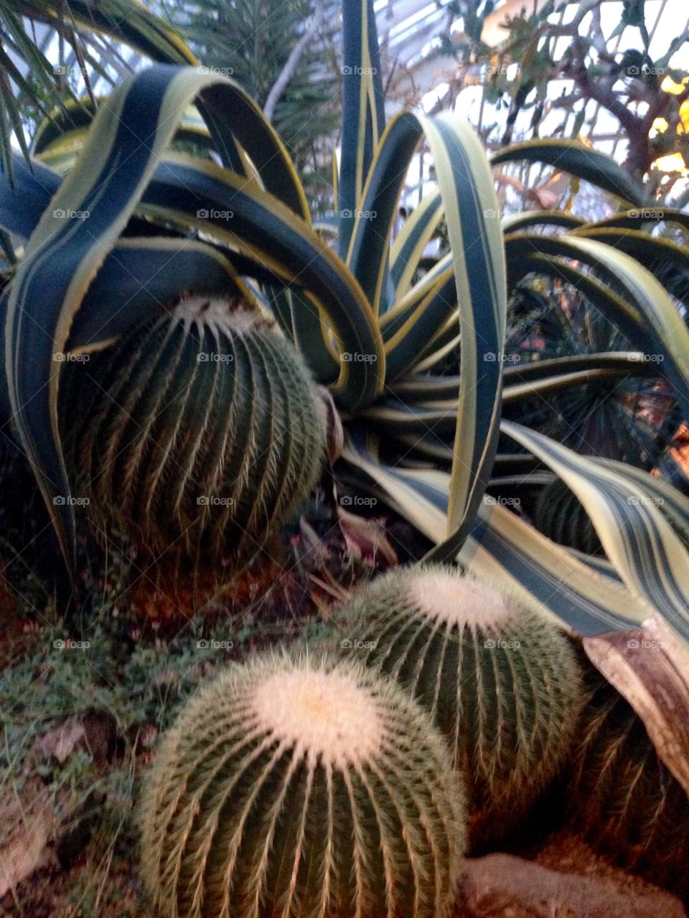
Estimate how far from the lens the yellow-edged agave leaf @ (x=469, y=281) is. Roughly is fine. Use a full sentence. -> Seen from the camera, the yellow-edged agave leaf @ (x=469, y=281) lies at a depth of 1.6 meters.
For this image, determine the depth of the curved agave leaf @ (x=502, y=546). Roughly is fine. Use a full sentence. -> The depth of the curved agave leaf @ (x=502, y=546) is 1.8 meters.
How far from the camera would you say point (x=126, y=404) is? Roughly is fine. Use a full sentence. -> Point (x=126, y=404) has a depth from the camera of 1.5 meters.
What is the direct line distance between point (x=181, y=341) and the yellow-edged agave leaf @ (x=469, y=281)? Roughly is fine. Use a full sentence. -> A straight line from point (x=181, y=341) to the yellow-edged agave leaf @ (x=469, y=281) would be 0.5 meters long.
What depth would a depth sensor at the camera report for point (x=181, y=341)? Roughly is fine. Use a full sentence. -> Along the camera's viewing axis, point (x=181, y=341) is 1.5 meters out.
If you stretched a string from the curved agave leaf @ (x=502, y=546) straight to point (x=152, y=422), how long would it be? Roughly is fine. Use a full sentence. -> The Euclidean distance from the curved agave leaf @ (x=502, y=546) to point (x=152, y=422) measures 0.7 meters.
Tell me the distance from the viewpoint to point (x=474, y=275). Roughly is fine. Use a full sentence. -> Point (x=474, y=275) sits 1.6 meters from the camera.
